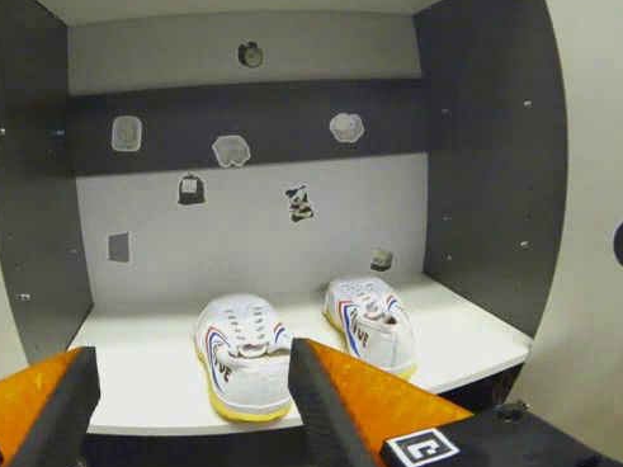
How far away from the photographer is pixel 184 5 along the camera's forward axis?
38.7cm

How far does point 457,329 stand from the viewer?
0.478 meters

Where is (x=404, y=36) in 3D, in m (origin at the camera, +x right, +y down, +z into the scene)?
(0.156, -0.313, 0.525)

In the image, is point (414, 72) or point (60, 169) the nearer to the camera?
point (60, 169)

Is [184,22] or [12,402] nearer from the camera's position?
[12,402]

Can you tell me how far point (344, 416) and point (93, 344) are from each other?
402mm

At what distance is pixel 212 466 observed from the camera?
43.1 centimetres

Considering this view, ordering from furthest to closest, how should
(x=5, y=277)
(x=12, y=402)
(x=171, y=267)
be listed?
(x=171, y=267) → (x=5, y=277) → (x=12, y=402)

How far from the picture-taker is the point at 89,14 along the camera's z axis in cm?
35.2

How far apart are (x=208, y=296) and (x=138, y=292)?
9.7 cm

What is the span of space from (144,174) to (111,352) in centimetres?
25.3

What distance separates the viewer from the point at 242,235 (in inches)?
20.97

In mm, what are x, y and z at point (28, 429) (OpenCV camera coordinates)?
(-66, 64, 77)

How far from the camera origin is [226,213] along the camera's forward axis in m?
0.518

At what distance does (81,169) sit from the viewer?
44.2 centimetres

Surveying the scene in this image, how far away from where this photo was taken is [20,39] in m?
0.254

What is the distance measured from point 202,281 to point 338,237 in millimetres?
198
